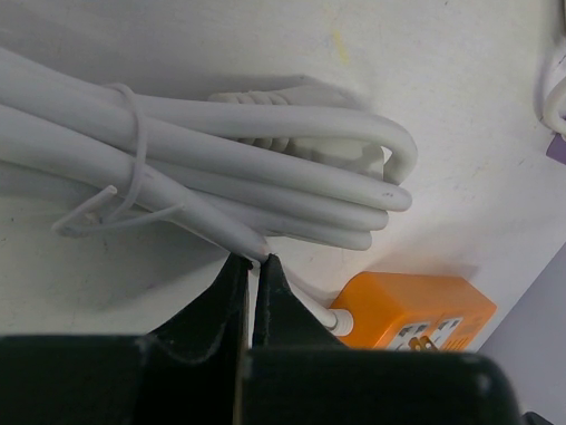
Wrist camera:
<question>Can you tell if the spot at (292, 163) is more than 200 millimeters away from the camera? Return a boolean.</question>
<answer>False</answer>
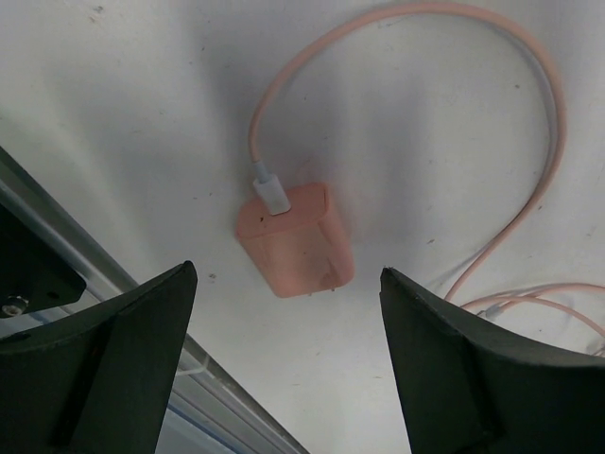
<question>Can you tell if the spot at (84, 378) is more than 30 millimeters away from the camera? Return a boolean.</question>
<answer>True</answer>
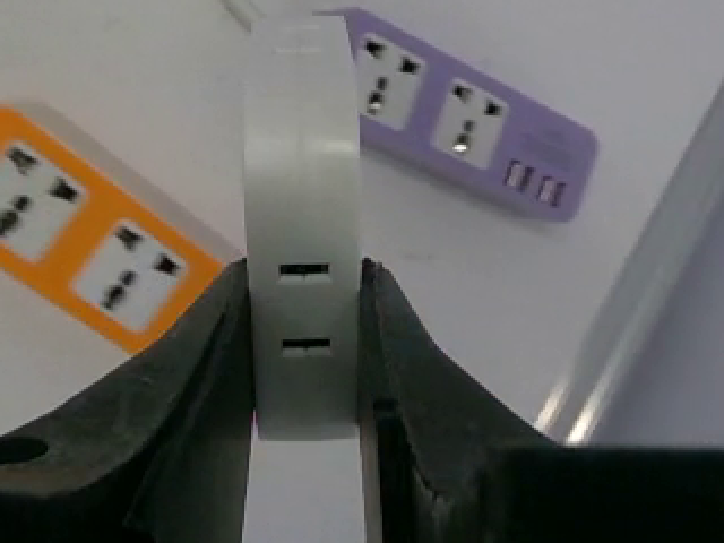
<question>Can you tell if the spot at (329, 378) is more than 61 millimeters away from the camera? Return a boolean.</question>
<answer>True</answer>
